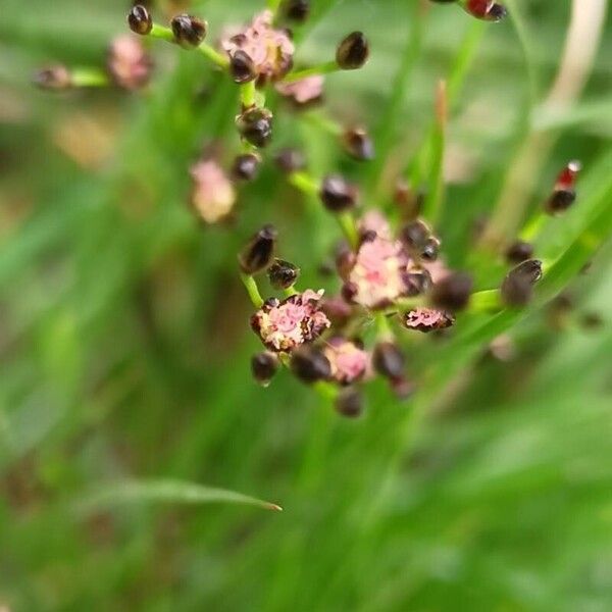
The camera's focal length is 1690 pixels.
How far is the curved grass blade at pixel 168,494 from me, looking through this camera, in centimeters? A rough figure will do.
11 centimeters
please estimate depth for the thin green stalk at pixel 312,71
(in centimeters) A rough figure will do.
11 centimeters
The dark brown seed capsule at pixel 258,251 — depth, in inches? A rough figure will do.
4 inches
